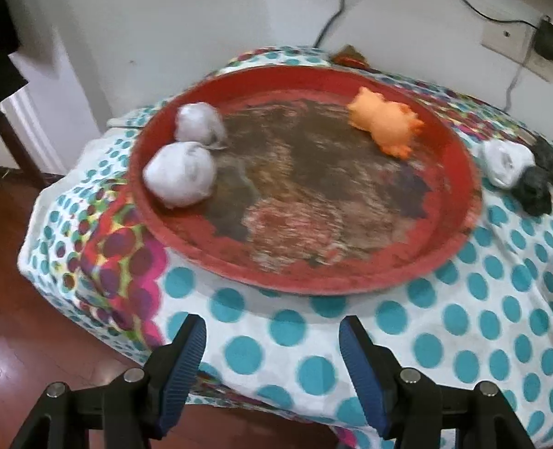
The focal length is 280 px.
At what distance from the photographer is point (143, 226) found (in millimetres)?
221

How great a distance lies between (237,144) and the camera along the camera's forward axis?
0.940ft

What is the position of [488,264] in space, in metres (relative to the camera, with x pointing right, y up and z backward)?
(0.185, -0.031, -0.193)

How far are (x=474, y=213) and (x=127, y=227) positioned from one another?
0.930ft

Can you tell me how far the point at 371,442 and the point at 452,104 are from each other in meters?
0.485

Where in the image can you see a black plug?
[545,44]

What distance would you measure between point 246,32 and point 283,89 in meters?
0.222

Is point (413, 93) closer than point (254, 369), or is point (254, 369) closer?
point (254, 369)

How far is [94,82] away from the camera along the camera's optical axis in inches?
24.48

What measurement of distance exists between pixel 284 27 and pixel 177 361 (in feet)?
1.787

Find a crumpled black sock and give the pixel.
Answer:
(536, 189)

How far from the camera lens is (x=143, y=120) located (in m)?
0.582

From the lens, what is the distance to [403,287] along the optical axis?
0.185 metres

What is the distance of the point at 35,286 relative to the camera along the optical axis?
0.364m

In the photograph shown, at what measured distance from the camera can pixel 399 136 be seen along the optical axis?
0.821 ft

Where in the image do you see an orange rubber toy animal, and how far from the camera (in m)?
[387, 122], 0.251 m

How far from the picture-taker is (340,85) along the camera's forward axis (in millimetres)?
346

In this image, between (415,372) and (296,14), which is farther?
(296,14)

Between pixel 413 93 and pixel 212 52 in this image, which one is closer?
pixel 413 93

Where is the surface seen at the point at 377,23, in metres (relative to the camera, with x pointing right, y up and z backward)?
(0.174, 0.352, -0.377)
